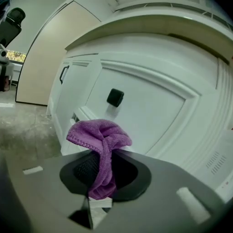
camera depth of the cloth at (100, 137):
4 inches
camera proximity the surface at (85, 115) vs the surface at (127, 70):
The surface at (127, 70)
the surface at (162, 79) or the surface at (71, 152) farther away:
The surface at (71, 152)
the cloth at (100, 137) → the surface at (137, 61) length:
6 inches
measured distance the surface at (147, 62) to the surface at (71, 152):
15 inches
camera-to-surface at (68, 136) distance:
3 inches
